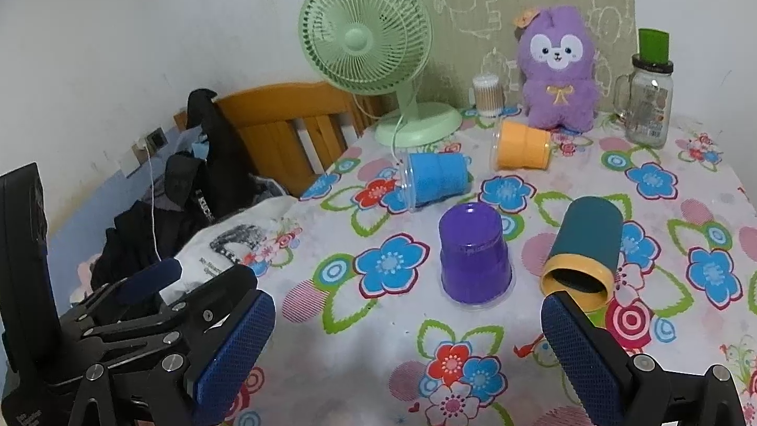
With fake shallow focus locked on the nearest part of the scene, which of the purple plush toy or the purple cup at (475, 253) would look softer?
the purple plush toy
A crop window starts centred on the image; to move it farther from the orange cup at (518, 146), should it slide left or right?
left
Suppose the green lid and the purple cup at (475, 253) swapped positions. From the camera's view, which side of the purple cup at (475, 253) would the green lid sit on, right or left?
left
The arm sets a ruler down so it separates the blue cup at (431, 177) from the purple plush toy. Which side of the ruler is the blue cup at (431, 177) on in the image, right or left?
left
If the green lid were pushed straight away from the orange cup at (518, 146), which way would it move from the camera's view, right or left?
right
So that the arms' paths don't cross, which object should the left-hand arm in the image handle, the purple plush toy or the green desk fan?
the green desk fan
